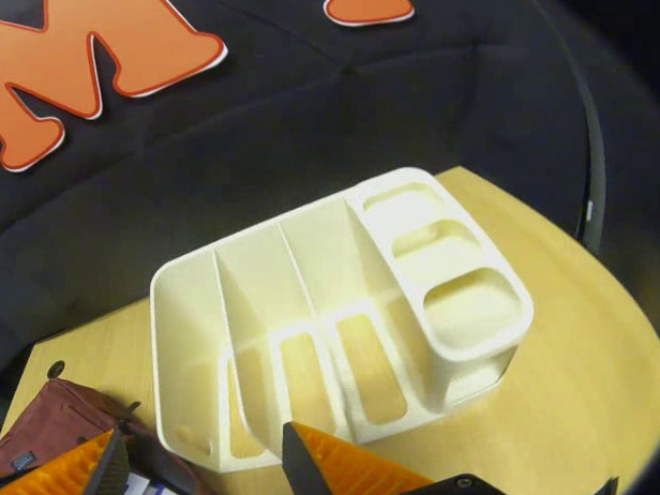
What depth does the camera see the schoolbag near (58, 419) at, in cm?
Approximately 29.1 cm

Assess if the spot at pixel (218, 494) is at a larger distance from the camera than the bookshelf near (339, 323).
No

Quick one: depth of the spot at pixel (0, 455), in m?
Approximately 0.222 m

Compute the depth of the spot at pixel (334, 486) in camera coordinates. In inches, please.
Approximately 3.3 in

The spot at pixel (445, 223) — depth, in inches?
Approximately 13.0 in

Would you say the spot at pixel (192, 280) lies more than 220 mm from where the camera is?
Yes

